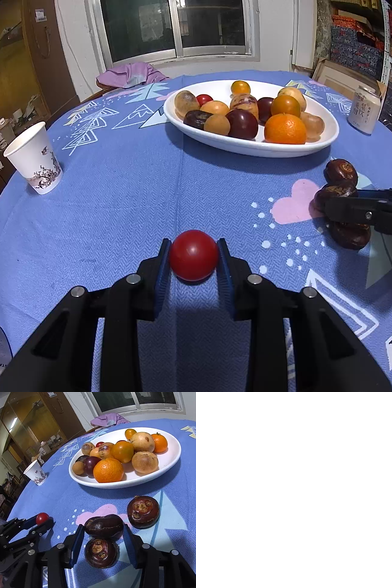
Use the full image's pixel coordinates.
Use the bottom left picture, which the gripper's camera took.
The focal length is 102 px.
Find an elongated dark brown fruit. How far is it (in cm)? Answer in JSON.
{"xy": [104, 526], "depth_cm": 11.0}
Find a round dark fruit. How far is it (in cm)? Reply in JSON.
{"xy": [100, 553], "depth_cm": 10.2}
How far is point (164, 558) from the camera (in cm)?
6.2
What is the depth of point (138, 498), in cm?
12.4
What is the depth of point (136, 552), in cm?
7.0
